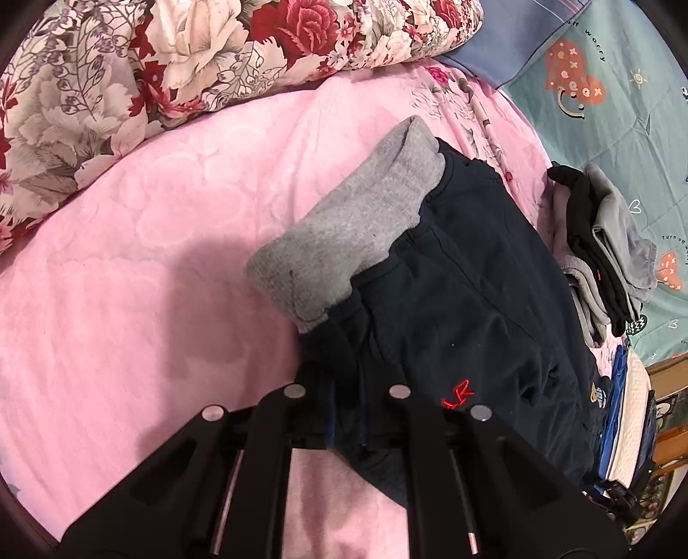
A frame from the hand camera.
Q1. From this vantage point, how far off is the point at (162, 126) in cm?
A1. 10.8 centimetres

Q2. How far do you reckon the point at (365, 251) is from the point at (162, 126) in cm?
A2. 13.8 centimetres

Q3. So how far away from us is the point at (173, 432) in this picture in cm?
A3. 7.3 centimetres

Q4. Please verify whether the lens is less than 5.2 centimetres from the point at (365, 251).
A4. no

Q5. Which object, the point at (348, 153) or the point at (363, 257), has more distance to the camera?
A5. the point at (348, 153)

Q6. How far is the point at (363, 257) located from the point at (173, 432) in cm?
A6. 11.5 centimetres

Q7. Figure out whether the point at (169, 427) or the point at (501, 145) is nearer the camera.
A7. the point at (169, 427)

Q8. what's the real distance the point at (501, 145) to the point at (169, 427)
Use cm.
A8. 47.1 centimetres

